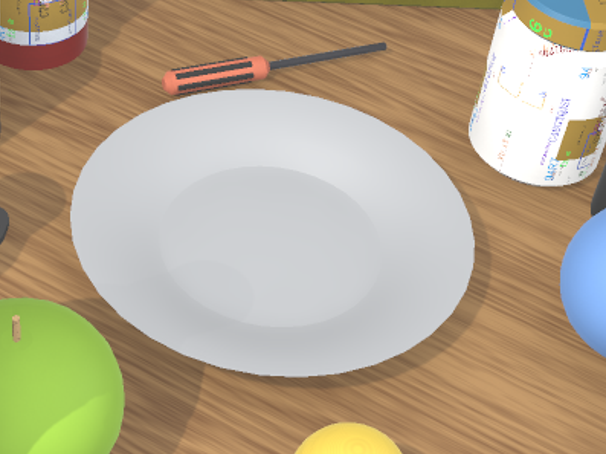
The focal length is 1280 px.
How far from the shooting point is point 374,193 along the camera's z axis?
22.43 inches

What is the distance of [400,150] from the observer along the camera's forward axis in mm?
578

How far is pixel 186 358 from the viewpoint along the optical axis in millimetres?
500

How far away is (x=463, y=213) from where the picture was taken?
1.808 ft

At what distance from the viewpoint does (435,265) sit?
53.4cm

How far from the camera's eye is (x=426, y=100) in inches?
25.00
